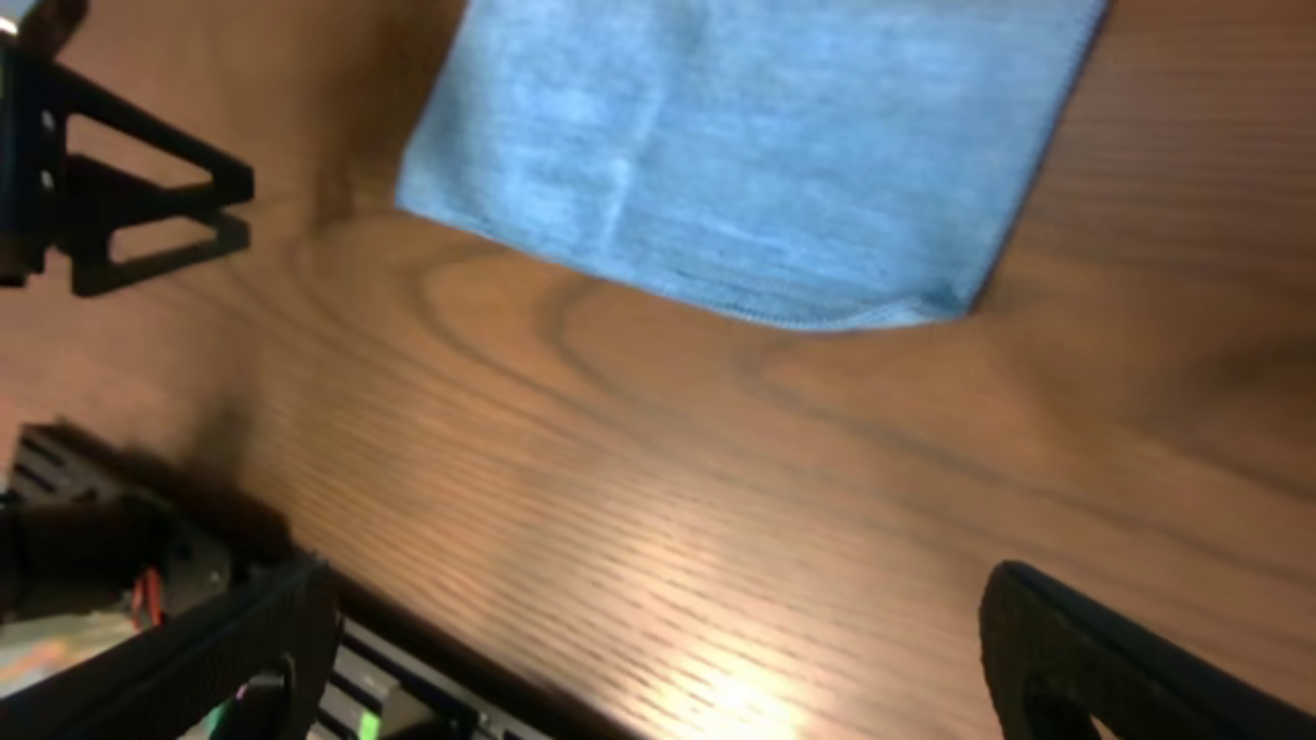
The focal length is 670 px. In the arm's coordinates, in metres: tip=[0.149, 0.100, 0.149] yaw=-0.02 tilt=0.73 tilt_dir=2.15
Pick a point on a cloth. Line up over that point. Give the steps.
Cloth: pixel (761, 155)
Where the gripper would land: (858, 528)
Error right in the image ≈ -0.031 m
Error up in the image ≈ 0.144 m
Image right, in the arm's axes = (cos(yaw), sin(yaw)) = (cos(-0.02), sin(-0.02)) = (1.000, -0.020)
Image up, in the arm's axes = (-sin(yaw), cos(yaw)) = (0.020, 1.000)
Move = error right × image right + error up × image up = -0.031 × (1.000, -0.020) + 0.144 × (0.020, 1.000) = (-0.028, 0.145) m
New position = tip + move = (0.149, 0.100) + (-0.028, 0.145) = (0.121, 0.245) m
Distance to move = √((-0.028)² + 0.145²) = 0.148 m
Already lined up (within 0.02 m)? 0.148 ≥ 0.02, so no
